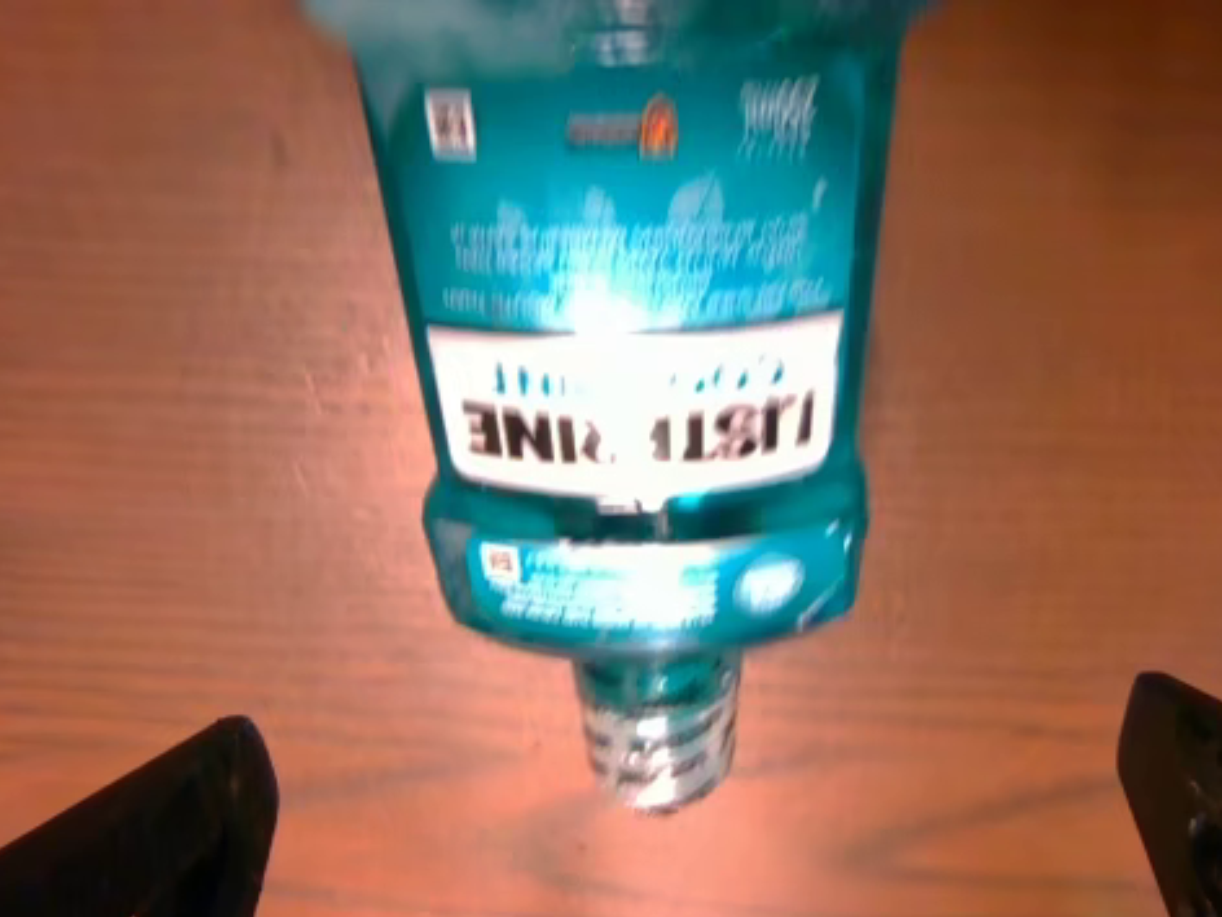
Quick question, how long is the label @ (640, 418) (millimetres)? Answer: I'd put the label @ (640, 418) at 53 mm.
Work out how far the bottle @ (630, 143) is from the camera's viewpoint. (in millimetres) Answer: The depth is 91 mm.
How far does the bottle @ (630, 143) sit from the label @ (640, 418) (millimetres)? Answer: About 34 mm.
